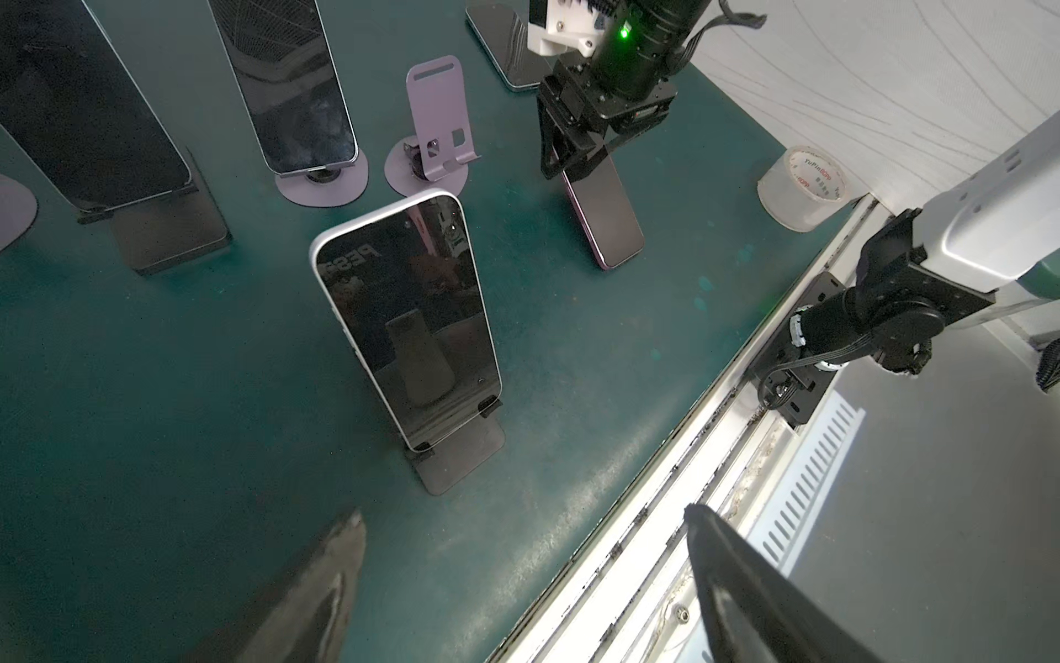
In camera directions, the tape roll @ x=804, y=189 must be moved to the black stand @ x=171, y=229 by 626 millimetres left, 75 millimetres down and 140 millimetres back.
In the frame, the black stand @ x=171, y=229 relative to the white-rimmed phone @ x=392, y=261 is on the left.
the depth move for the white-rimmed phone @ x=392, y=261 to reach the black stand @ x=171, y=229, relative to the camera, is farther
